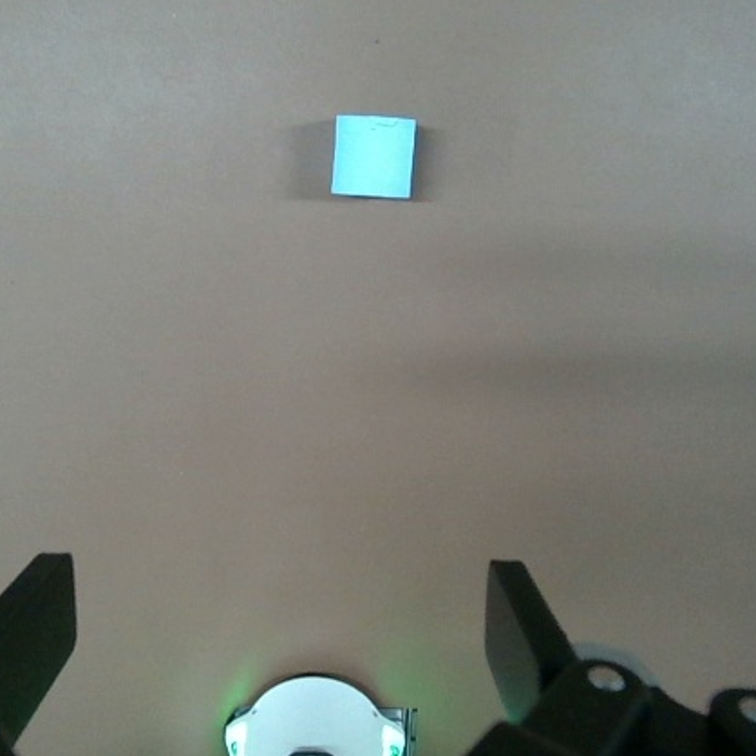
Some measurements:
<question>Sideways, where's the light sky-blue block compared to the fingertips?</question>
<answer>0.048 meters right.</answer>
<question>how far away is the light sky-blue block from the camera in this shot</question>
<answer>About 0.541 meters.</answer>
